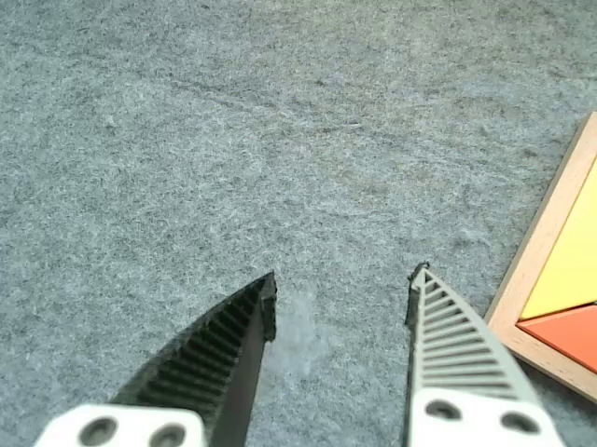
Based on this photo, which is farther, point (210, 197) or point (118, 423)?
point (210, 197)

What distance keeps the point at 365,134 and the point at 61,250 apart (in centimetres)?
15.6

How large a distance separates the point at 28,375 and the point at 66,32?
0.587 ft

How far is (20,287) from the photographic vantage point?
0.20 meters

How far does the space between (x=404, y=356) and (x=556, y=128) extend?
133mm

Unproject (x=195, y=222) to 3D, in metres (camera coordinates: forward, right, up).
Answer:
(0.200, -0.049, 0.001)

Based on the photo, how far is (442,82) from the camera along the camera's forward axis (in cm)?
21.4

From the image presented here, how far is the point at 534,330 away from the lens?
172mm

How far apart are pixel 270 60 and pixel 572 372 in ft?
0.65

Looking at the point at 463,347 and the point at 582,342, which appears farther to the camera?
the point at 582,342

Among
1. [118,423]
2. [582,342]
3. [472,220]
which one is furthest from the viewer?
[472,220]

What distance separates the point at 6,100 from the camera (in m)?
0.22

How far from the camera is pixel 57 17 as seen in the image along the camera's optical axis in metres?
0.23

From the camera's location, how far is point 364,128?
209 millimetres

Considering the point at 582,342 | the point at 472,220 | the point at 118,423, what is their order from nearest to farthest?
the point at 118,423 → the point at 582,342 → the point at 472,220

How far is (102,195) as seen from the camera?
206 mm

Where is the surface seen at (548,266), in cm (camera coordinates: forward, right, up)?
(17.9, 10.6, -1.8)

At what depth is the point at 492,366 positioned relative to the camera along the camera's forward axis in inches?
3.30

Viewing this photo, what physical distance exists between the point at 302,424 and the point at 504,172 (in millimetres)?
146

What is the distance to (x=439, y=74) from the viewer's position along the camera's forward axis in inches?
8.49

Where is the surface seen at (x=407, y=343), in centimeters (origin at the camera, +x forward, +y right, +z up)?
(18.2, 4.7, -5.2)

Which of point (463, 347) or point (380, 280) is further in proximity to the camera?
point (380, 280)

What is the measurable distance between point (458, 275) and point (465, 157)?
5.7cm
